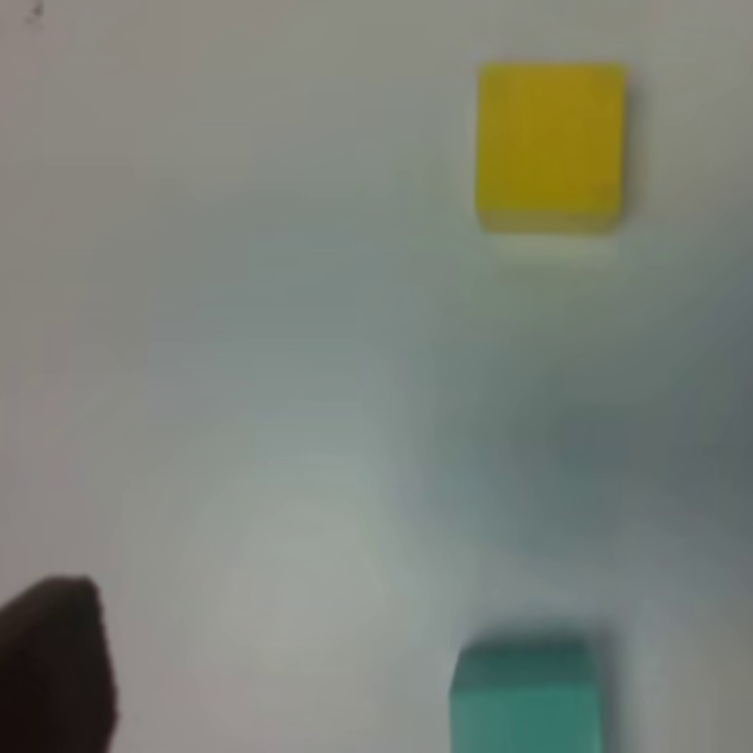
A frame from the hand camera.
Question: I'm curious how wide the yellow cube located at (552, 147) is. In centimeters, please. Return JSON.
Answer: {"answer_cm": 4.1}

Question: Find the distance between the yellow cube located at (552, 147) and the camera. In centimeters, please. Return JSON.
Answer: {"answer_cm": 27.3}

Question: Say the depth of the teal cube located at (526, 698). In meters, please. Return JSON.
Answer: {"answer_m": 0.265}

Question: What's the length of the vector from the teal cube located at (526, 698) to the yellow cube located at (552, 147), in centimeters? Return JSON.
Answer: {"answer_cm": 14.9}

